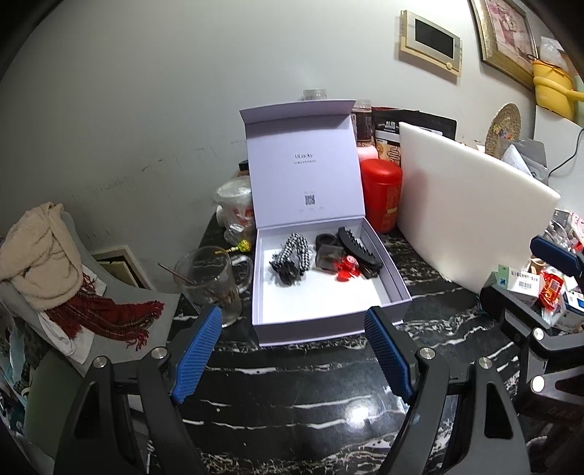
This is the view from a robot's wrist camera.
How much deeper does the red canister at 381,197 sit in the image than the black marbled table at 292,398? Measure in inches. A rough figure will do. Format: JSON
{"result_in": 7}
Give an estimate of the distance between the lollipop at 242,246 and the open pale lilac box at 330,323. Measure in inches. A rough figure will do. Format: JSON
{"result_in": 11}
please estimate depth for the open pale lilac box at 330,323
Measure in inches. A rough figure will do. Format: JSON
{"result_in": 11}
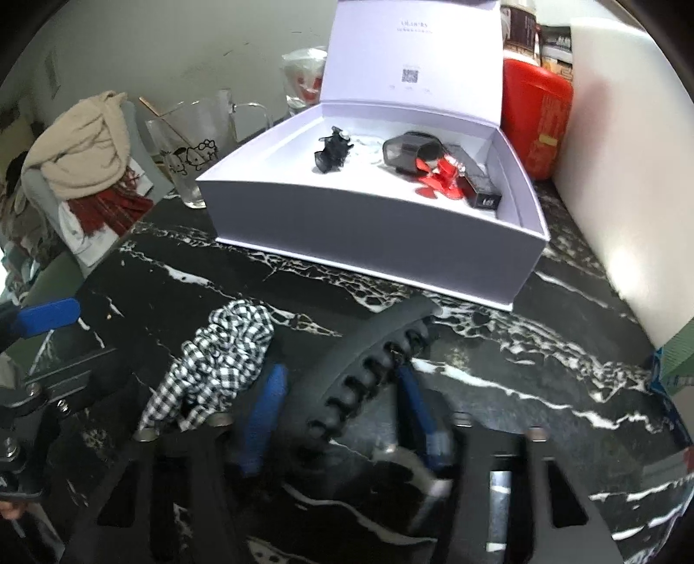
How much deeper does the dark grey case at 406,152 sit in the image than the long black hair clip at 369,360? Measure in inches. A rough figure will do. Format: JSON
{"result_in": 4}
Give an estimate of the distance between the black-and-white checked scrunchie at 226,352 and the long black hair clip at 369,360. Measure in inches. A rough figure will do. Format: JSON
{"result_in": 3}
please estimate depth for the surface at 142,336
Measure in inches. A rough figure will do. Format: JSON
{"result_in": 6}
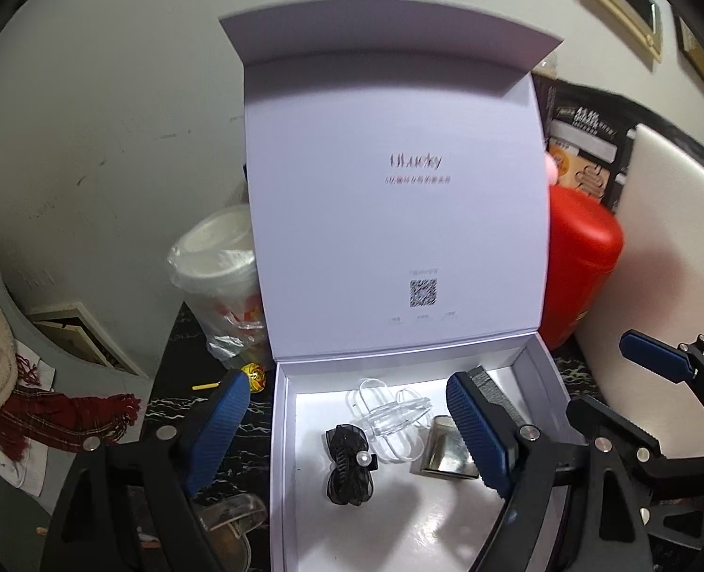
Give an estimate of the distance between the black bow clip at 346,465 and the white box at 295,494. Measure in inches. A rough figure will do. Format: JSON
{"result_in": 2}
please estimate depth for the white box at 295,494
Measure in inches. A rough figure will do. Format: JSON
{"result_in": 7}
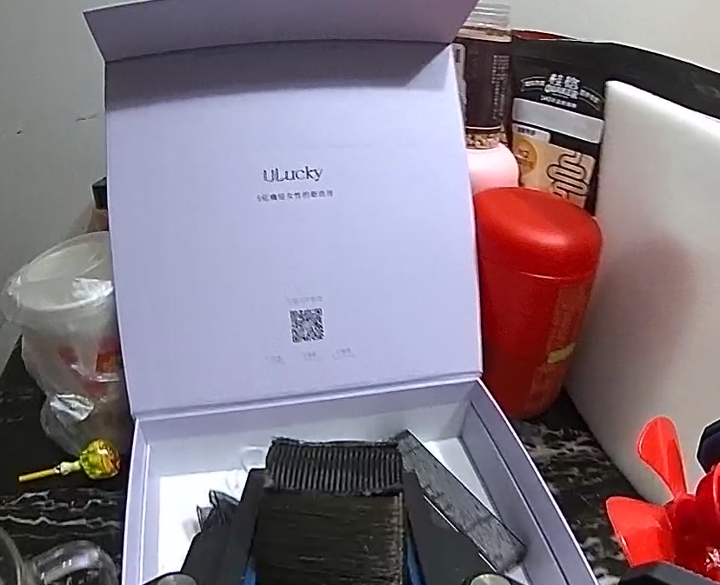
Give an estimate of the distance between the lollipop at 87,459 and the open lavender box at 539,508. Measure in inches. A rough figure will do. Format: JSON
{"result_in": 11}
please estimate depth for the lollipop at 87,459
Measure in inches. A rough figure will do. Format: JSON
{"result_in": 12}
